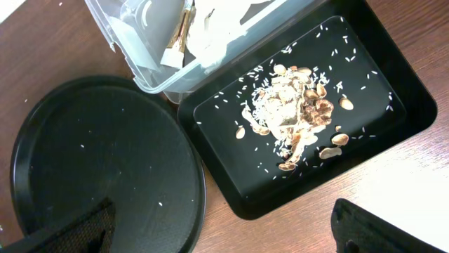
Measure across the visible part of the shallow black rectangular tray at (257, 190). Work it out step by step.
Actual size ~ 27.6 cm
Opposite edges: (206, 165), (398, 49)
Size in pixels = sqrt((398 - 206)**2 + (165 - 49)**2) = 224 px
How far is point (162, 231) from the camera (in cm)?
36.5
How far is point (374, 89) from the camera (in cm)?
29.8
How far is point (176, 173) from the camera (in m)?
0.358
